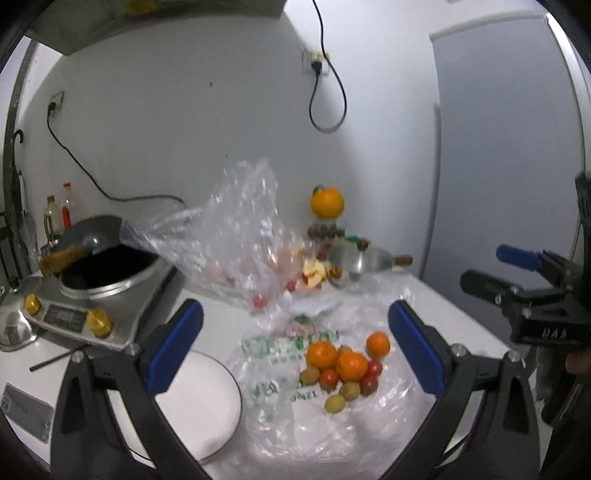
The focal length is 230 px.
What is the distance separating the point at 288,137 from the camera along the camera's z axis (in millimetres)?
647

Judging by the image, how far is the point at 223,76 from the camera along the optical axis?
1.758 feet

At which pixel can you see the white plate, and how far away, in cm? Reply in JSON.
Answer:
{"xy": [207, 403], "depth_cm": 20.9}

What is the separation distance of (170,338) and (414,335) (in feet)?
0.344

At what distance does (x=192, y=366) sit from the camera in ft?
0.825

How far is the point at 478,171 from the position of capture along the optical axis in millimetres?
441

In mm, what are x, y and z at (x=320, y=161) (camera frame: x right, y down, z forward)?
(87, -248, 693)

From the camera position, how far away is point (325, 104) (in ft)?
2.094

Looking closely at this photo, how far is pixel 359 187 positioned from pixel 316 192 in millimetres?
203

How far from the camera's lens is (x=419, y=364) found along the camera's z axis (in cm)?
7.5

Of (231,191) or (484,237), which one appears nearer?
(231,191)

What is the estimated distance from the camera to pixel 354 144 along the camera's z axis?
0.701m

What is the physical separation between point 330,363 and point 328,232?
42.6 cm

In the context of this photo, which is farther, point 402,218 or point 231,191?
point 402,218

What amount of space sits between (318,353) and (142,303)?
0.887 feet

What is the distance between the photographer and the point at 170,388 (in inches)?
8.51

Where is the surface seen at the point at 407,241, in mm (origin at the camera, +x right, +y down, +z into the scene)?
(488, 10, 880)
